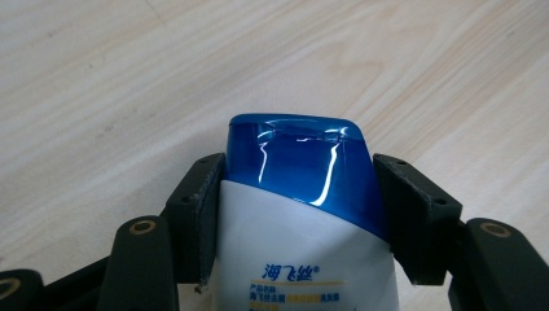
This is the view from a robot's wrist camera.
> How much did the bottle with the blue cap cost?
The photo doesn't show what the bottle cost, so I can't tell.
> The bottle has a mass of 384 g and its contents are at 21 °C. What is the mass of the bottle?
384 g
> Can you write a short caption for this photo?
A white bottle with a shiny blue cap sits between black gripper fingers above a pale wood-grain surface.
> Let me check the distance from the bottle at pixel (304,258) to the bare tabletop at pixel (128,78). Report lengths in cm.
Approximately 11.8 cm
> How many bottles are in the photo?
Just one.
